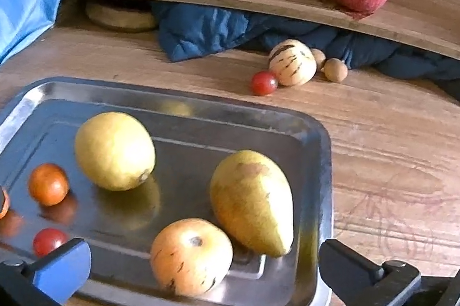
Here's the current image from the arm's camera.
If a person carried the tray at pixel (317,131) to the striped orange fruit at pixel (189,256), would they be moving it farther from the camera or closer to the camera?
closer
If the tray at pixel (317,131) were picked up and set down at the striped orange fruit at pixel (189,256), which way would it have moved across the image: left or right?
left
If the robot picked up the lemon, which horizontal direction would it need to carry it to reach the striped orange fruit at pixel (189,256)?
right
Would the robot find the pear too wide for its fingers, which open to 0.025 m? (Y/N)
Y
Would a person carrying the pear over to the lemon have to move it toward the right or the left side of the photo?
left
